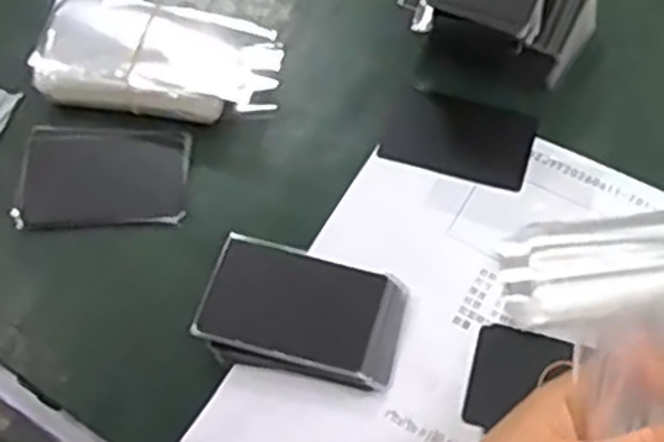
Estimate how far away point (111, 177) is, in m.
0.483
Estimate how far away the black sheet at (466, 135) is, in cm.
50.2
